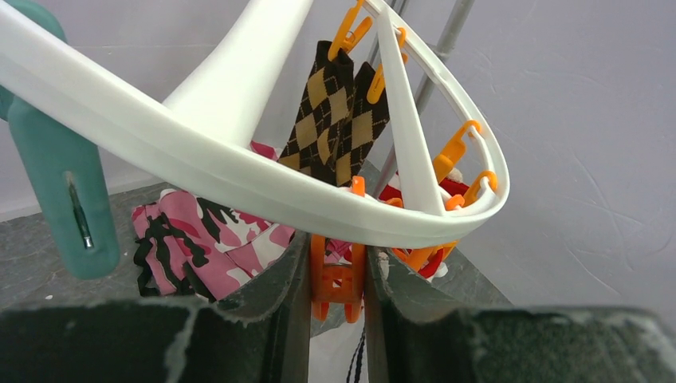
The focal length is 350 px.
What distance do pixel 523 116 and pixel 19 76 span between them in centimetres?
65.3

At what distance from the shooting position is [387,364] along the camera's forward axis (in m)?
0.072

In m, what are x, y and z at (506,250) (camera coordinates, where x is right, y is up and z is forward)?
(0.324, -0.114, 0.681)

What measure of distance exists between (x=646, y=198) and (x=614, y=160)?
0.222 feet

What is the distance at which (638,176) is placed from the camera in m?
0.497

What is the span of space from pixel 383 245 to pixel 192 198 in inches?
19.67

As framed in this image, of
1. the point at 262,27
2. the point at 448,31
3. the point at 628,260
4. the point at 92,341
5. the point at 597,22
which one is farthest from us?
the point at 628,260

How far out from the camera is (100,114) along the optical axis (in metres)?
0.068

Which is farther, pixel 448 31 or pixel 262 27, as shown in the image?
pixel 448 31

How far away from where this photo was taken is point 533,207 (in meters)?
0.618

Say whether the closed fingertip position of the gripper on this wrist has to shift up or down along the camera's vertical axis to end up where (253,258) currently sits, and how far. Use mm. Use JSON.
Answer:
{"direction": "down", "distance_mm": 82}

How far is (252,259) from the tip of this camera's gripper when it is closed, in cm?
40.6

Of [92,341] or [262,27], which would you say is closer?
[92,341]

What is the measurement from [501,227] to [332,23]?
51.4cm

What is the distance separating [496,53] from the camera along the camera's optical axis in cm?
59.5

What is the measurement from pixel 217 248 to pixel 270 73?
1.434 ft

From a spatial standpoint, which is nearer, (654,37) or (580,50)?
(654,37)

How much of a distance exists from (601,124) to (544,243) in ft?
0.739

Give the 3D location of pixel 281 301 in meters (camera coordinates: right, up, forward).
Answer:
(-0.014, -0.024, 0.075)

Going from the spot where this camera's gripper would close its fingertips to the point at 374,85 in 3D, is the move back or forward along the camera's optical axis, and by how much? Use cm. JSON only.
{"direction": "forward", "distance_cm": 21.1}

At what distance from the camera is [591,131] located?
523 millimetres

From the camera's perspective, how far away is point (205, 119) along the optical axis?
92mm

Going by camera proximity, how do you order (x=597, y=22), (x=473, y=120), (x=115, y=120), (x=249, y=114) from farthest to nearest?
1. (x=597, y=22)
2. (x=473, y=120)
3. (x=249, y=114)
4. (x=115, y=120)

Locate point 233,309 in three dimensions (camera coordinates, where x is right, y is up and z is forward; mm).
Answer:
(-22, -23, 69)

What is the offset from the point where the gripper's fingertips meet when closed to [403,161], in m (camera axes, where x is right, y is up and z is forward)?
(0.031, 0.033, 0.014)

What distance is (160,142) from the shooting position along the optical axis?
7.1 centimetres

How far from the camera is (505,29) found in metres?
0.573
